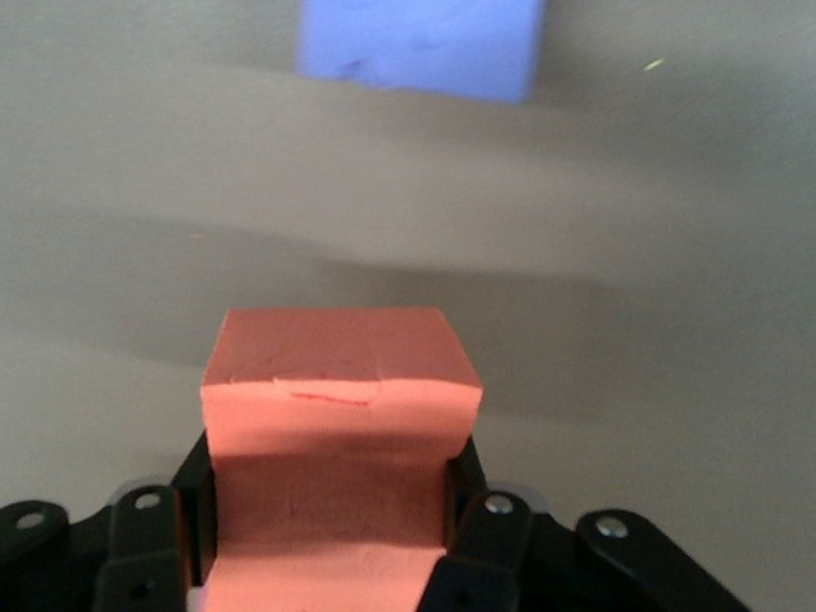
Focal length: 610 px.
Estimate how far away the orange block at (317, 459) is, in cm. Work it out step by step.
Physical size ≈ 5.2 cm
Edge pixels: (213, 459), (447, 459)
Size in the image = 447 - 213 = 234 px
Depth = focal length · physical size / size in the image = 610 · 5.2 / 234 = 13.6 cm
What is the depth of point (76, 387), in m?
0.276
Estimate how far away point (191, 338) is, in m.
0.262
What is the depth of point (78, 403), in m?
0.279
